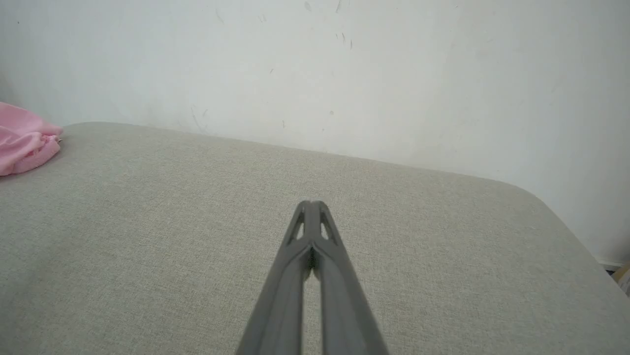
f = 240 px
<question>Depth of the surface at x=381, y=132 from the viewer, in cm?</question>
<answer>60</answer>
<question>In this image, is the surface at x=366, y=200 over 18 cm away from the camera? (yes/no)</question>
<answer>Yes</answer>
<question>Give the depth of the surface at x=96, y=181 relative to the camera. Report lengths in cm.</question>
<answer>35</answer>
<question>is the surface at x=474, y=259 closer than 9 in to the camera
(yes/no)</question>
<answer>No</answer>
